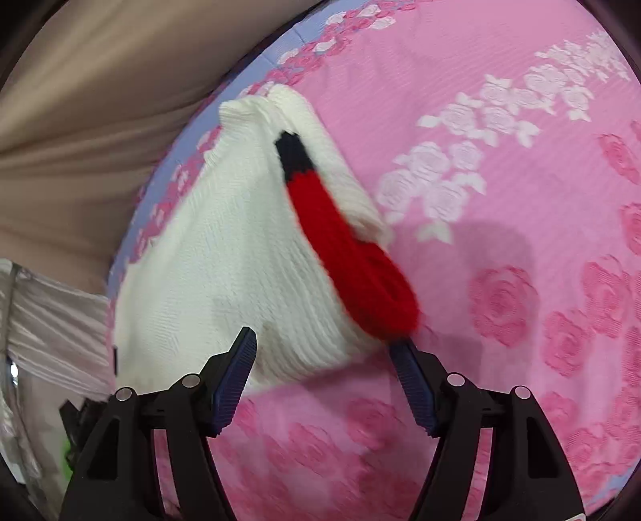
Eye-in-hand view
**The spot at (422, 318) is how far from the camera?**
About 4.5 in.

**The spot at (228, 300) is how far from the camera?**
About 7.0 in.

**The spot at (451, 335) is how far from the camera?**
About 4.1 in.

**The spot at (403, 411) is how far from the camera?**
About 4.2 in.

